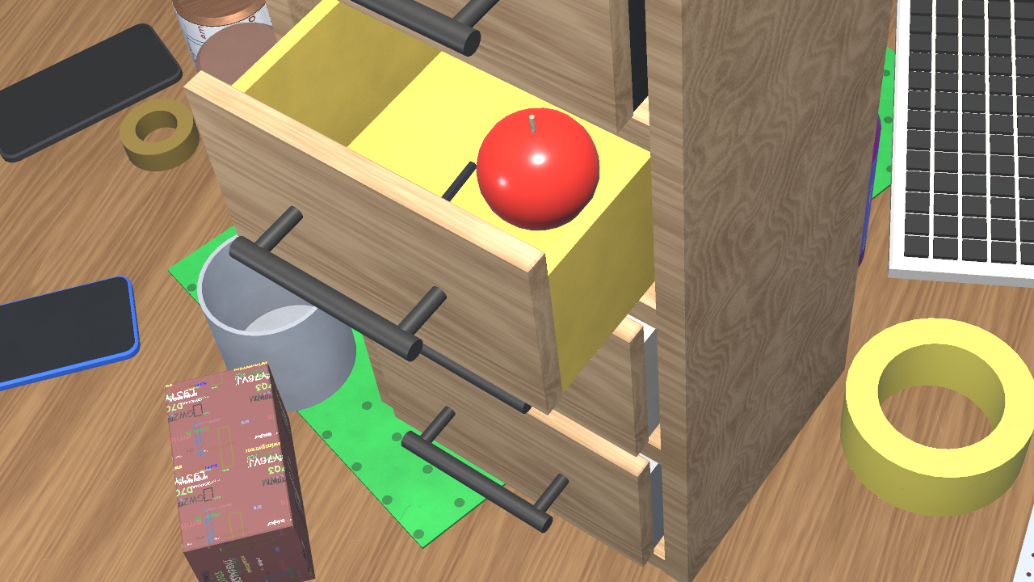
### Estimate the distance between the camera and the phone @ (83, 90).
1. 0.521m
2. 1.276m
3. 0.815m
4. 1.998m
2. 1.276m

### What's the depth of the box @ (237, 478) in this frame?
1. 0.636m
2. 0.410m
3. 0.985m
3. 0.985m

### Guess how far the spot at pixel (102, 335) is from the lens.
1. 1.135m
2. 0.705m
1. 1.135m

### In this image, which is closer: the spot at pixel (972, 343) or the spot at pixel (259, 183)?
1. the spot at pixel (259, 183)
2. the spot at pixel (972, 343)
1. the spot at pixel (259, 183)

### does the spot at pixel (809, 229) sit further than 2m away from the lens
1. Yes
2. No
2. No

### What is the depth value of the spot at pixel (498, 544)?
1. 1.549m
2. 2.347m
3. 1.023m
3. 1.023m

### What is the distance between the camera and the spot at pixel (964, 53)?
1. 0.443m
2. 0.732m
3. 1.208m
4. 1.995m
3. 1.208m

